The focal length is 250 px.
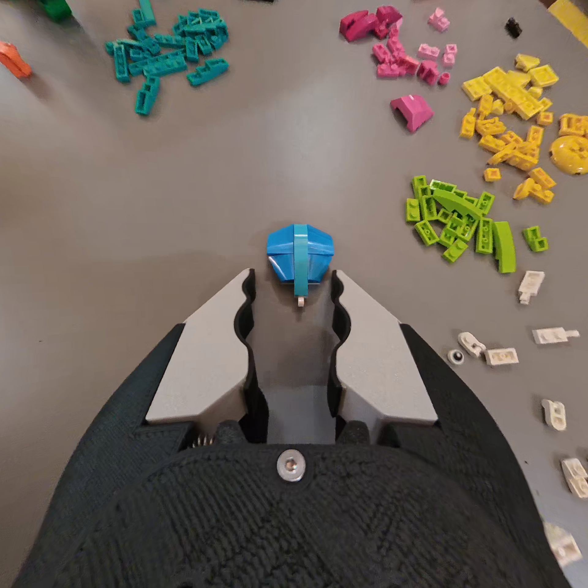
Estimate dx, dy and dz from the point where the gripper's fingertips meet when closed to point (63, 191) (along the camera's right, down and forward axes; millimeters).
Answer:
(-155, -55, 13)

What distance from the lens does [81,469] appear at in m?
0.053

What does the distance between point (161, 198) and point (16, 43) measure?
18.8 cm

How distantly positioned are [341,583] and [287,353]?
0.109 meters

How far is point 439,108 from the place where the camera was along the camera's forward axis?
18.8 cm

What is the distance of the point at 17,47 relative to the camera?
0.194m

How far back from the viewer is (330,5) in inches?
8.35

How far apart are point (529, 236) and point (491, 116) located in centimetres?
10.0

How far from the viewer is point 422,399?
0.219 ft

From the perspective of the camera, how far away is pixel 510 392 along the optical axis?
14.1 cm

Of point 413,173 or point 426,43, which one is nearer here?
point 413,173

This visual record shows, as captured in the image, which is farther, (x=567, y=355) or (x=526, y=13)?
(x=526, y=13)

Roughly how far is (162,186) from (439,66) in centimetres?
23.5

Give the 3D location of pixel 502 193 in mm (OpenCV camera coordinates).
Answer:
(145, -70, 172)

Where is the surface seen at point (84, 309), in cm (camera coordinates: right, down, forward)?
(-12.5, 0.9, 14.8)

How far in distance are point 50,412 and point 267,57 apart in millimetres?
285

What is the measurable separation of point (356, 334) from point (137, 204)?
16.6 cm

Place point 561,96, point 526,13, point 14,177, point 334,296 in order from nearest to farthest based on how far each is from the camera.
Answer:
point 334,296, point 14,177, point 561,96, point 526,13

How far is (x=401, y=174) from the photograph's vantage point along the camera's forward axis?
0.175m

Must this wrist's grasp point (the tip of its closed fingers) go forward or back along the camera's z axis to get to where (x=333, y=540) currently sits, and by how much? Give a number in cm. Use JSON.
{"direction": "back", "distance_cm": 11.3}

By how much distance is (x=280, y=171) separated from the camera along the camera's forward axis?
0.173 metres

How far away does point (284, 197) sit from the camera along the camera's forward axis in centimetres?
16.9

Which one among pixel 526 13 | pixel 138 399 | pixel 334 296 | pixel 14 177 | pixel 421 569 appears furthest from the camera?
pixel 526 13

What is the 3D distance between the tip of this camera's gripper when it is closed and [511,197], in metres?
0.162

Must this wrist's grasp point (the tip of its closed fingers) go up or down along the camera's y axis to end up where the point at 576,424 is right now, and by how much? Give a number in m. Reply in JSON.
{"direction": "down", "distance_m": 0.086}

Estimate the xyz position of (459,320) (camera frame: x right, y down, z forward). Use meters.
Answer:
(0.101, 0.016, 0.151)

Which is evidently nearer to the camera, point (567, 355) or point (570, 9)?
point (567, 355)
